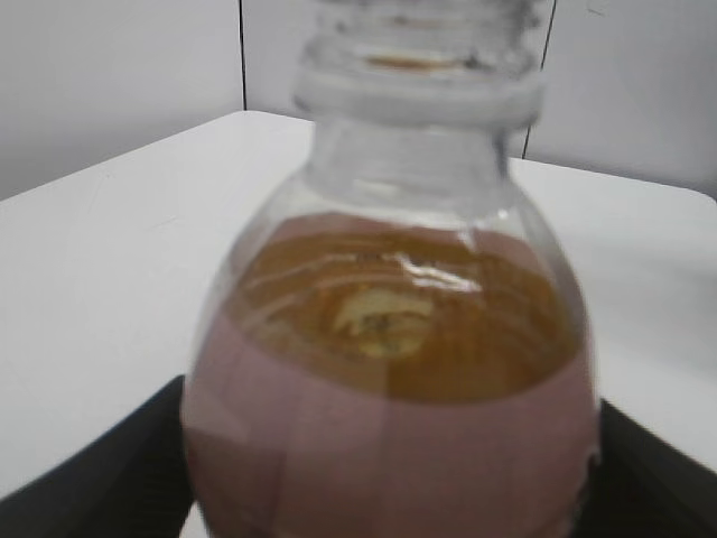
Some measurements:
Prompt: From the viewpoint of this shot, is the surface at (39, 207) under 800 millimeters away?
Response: yes

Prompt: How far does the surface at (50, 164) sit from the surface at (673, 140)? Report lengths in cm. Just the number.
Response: 65.4

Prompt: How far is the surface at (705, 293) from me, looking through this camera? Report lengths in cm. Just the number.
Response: 40.9

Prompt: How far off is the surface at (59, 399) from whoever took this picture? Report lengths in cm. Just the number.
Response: 28.4

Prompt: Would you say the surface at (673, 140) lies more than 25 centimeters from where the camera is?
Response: yes

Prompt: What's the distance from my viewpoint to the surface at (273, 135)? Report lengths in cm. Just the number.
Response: 68.6

